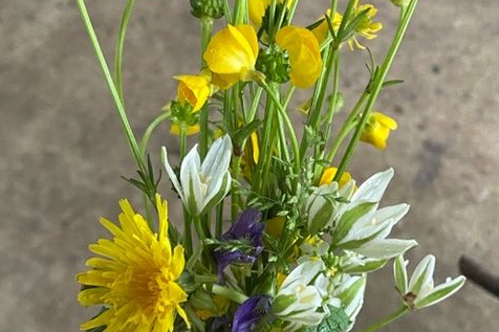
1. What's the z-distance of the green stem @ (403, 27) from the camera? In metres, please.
around 0.329 metres
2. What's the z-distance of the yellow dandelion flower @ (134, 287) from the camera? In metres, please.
around 0.322 metres
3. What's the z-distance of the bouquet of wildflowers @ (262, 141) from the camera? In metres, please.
around 0.336 metres
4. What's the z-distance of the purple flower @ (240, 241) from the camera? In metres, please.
around 0.330 metres
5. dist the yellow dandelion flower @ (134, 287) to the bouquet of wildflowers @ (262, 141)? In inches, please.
around 2.1 inches
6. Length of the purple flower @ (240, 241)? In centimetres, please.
around 2.1 centimetres
